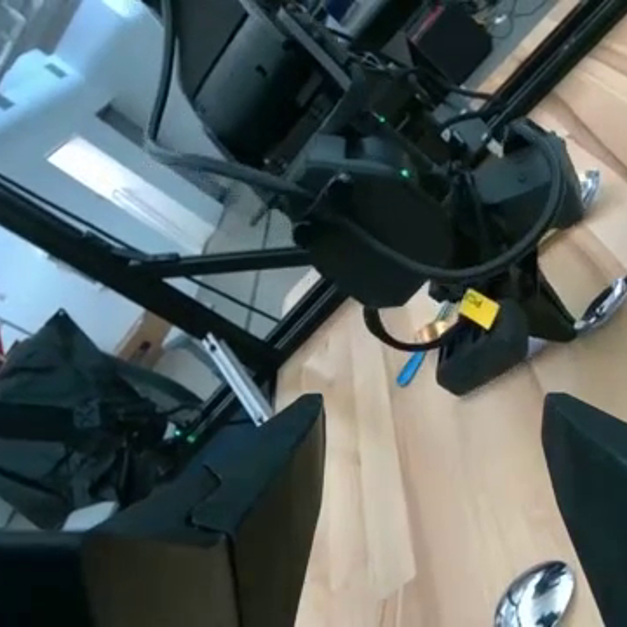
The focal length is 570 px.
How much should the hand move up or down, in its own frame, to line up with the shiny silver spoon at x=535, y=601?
You'd move 0.197 metres down.
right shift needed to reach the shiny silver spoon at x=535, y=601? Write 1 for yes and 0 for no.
1
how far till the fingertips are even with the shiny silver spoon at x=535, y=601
Estimated 0.137 metres.
